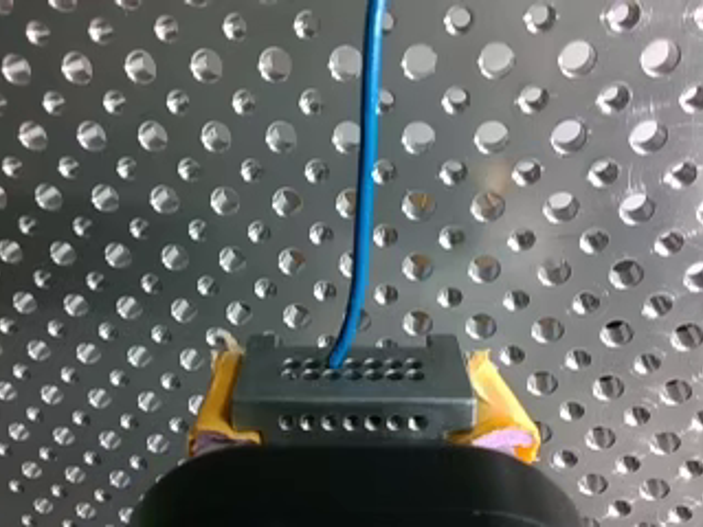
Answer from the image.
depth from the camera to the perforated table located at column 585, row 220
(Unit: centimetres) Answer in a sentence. The camera is separated from the perforated table located at column 585, row 220 by 19 centimetres.
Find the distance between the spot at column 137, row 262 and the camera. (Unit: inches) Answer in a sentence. The range from the camera to the spot at column 137, row 262 is 9 inches.
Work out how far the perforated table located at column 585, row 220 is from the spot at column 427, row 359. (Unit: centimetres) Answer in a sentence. The vector from the perforated table located at column 585, row 220 to the spot at column 427, row 359 has a length of 10 centimetres.
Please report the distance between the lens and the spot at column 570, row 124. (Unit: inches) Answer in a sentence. The spot at column 570, row 124 has a depth from the camera of 7 inches.
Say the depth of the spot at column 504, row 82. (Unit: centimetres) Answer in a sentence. From where the picture was taken, the spot at column 504, row 82 is about 18 centimetres away.
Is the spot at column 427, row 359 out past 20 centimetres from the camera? No
